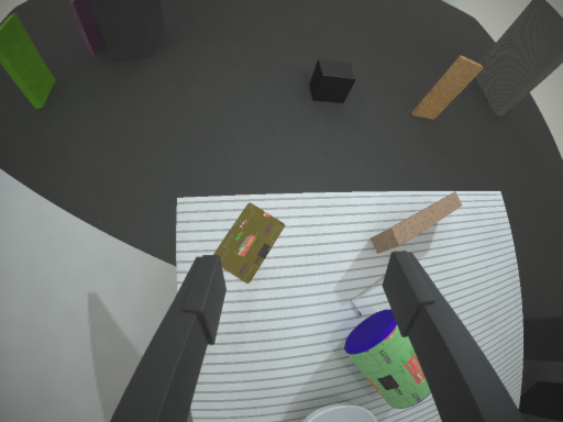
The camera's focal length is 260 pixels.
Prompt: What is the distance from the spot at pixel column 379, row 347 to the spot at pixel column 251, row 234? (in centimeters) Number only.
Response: 19.3

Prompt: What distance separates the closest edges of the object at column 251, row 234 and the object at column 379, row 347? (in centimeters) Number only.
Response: 13.1

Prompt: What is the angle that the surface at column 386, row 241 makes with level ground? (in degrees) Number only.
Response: 90

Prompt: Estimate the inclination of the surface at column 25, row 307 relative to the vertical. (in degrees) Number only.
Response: 0

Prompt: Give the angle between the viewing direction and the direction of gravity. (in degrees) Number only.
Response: 20

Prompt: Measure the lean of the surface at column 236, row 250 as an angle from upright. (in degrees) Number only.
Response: 90

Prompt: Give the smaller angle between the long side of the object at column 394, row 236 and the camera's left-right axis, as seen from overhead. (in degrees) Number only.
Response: 24

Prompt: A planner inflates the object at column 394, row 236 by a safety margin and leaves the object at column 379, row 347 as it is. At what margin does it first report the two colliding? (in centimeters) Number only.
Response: 7.2

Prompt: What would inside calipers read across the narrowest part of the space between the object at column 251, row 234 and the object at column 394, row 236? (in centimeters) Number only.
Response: 11.5

